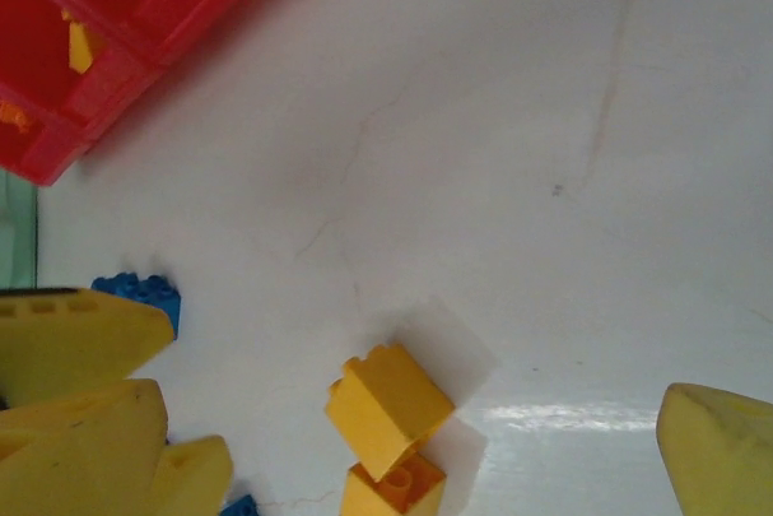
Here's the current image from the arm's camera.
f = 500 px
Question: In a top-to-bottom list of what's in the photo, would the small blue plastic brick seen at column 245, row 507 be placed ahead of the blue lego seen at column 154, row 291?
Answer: No

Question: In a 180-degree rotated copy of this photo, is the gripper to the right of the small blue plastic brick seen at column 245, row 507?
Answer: No

